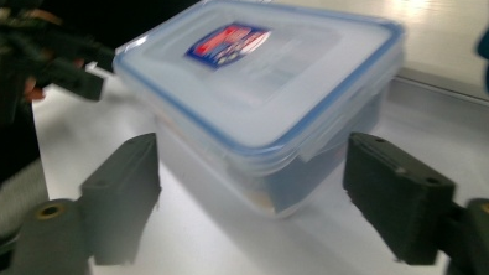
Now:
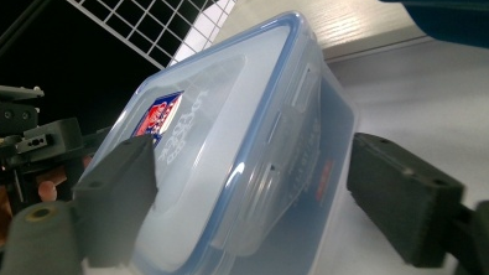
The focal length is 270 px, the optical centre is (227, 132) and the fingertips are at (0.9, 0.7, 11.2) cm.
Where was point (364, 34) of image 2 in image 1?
[430, 70]
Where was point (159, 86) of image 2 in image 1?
[237, 11]
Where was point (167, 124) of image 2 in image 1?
[253, 48]
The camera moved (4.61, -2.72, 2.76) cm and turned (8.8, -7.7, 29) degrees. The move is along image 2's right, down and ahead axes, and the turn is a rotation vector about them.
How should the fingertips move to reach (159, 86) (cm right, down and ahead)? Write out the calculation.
Match in image 1: (237, 11)
Lens distortion: small
Corrected for the turn = (237, 11) rotated by (-8.8, 7.7, -29) degrees = (224, 57)
Shift in x = 224 − 159 = 65 px
Pixels from centre = 224 − 227 = -3 px
Depth = (focal length × move right − pixels from centre × move ahead) / shift = (270 × 4.61 − (-3) × 2.76) / 65 = (1244.7 − (-8.28)) / 65 = 1252.98 / 65 = 19.3 cm
Right of the camera = (x − centre x) × depth / focal length = (159 − 227) × 19.3 / 270 = -4.9 cm
Down from the camera = (y − centre y) × depth / focal length = (86 − 132) × 19.3 / 270 = -3.3 cm
Offset = (right, down, depth) − fingertips = (-4.9, -3.3, 19.3) − (0.9, 0.7, 11.2) = (-5.8, -4.0, 8.1) cm
If I closed now, would that point be between the fingertips? no
